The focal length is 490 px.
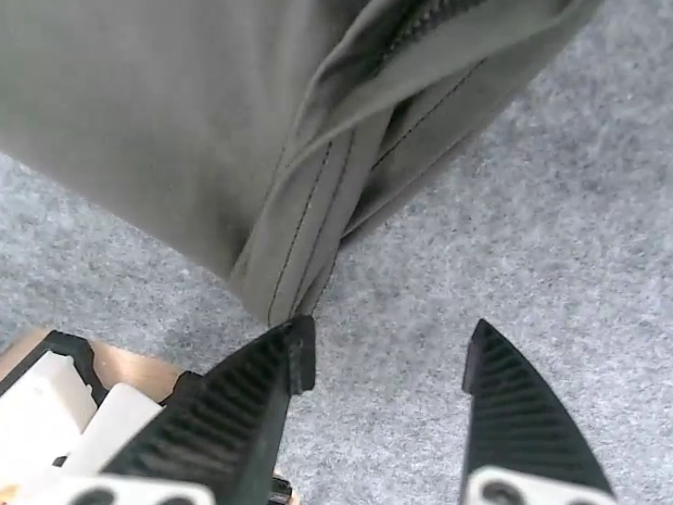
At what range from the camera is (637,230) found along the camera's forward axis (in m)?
0.158

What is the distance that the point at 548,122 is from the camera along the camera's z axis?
14.5 cm

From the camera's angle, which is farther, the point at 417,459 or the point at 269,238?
the point at 417,459

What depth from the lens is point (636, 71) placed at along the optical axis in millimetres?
137

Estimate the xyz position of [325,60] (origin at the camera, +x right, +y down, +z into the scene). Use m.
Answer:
(-0.003, -0.052, 0.133)

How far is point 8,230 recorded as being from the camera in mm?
173

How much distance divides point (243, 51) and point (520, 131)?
0.085m

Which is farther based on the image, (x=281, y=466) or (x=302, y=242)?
(x=281, y=466)

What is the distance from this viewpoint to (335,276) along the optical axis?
0.564 ft

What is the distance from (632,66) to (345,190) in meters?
0.088

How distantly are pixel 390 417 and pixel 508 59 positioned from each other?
0.454ft

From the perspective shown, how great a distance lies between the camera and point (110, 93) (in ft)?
0.491

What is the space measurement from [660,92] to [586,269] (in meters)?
0.059

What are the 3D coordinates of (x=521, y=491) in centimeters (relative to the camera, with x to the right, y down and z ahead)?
(2.8, 3.6, 7.4)

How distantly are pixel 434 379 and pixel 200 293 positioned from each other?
94mm

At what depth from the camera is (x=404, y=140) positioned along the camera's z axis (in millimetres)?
148

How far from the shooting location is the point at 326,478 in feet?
0.705

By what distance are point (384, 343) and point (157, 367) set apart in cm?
9.0

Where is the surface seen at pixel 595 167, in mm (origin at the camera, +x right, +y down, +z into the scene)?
(80, -26, 150)

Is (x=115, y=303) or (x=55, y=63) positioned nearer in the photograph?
(x=55, y=63)

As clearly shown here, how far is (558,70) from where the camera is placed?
138 millimetres
